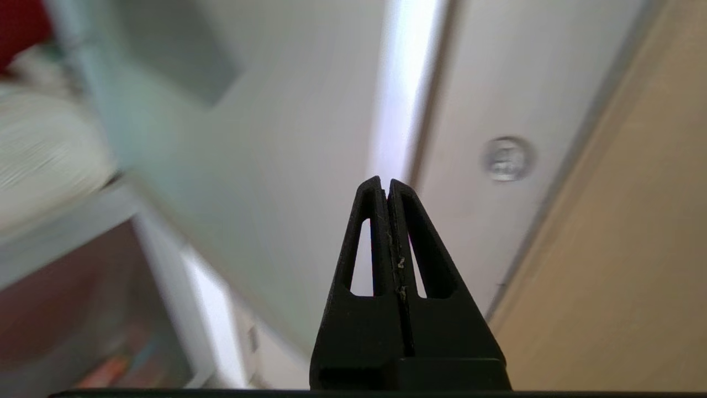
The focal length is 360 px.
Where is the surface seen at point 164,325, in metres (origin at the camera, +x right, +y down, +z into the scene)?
(-0.495, 0.320, 0.917)

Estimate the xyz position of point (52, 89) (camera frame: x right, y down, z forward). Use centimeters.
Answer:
(-49.0, -17.8, 57.4)

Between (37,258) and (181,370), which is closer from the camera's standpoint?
(37,258)

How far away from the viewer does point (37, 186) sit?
595mm

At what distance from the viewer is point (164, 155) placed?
23.06 inches

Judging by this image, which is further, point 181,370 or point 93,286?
point 181,370

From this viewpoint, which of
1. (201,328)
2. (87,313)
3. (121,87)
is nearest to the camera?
(121,87)

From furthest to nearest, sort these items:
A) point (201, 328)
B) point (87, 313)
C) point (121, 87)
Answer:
point (201, 328)
point (87, 313)
point (121, 87)

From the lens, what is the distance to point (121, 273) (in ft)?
2.461

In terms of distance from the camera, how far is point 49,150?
59.4cm

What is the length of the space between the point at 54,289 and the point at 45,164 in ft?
0.744

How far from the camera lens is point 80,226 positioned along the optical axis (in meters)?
0.639

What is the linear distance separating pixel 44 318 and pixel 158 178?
332 mm

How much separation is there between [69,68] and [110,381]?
706 millimetres

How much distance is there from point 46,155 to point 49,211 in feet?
0.320

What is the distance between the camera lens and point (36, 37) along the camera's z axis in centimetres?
61.8

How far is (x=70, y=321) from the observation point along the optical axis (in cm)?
69.4

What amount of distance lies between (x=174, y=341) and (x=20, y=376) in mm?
342

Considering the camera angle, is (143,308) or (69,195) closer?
(69,195)

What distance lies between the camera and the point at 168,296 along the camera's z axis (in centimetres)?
89.0

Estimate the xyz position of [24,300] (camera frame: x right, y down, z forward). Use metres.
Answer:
(-0.568, 0.170, 0.609)

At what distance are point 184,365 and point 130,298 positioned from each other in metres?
0.362

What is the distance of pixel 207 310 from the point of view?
0.987 metres
